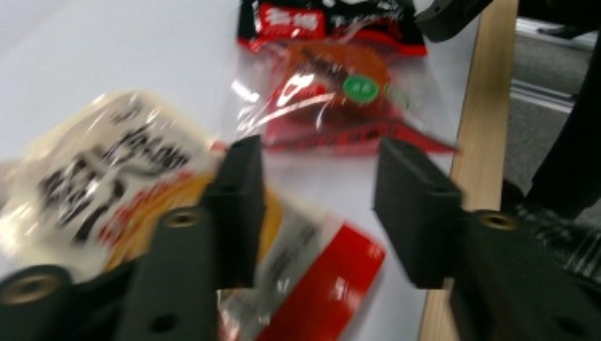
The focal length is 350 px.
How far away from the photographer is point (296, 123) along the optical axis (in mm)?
170

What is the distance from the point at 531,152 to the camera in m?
1.144

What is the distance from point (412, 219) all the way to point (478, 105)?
179 mm

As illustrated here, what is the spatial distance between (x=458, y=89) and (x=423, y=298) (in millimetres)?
138

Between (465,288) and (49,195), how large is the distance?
153mm

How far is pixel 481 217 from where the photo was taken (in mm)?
76

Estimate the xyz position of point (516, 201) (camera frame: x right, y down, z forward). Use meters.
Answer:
(0.185, 0.027, 0.298)

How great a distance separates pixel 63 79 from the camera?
0.661ft

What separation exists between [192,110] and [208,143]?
0.034 metres

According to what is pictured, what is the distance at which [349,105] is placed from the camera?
168 mm

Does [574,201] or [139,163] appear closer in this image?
[139,163]

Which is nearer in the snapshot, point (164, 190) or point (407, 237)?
point (407, 237)

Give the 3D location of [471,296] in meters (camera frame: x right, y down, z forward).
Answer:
(0.034, 0.025, 0.069)

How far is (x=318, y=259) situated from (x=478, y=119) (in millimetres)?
156

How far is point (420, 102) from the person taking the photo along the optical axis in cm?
20.9

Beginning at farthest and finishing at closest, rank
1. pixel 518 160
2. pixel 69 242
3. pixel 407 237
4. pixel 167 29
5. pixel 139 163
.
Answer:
1. pixel 518 160
2. pixel 167 29
3. pixel 139 163
4. pixel 69 242
5. pixel 407 237

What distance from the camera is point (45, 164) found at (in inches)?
5.83

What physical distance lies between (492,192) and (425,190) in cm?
14.0

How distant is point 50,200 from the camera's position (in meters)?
0.139

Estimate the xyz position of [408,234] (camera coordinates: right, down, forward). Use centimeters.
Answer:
(2.7, 1.6, 8.6)

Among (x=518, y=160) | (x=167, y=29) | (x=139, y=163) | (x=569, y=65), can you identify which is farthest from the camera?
(x=569, y=65)

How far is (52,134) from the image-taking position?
0.546ft

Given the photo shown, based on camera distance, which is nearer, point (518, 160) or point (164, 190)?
point (164, 190)
